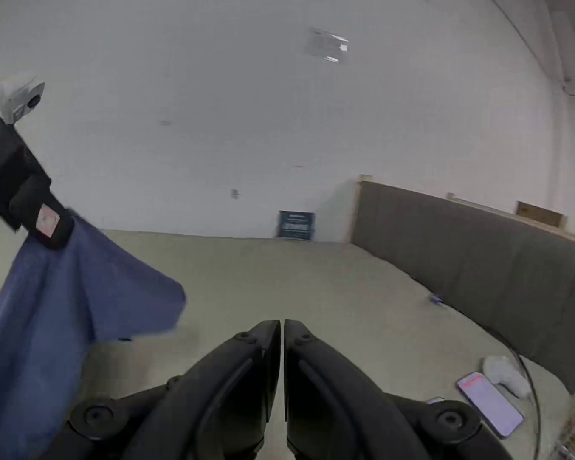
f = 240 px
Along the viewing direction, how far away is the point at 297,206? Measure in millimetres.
1138 millimetres
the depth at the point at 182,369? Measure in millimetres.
328 millimetres
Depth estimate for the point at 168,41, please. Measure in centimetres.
73.8 centimetres
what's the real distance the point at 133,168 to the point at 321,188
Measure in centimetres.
86.7 centimetres
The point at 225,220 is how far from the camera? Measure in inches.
41.4 inches
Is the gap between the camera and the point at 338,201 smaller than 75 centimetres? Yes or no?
no
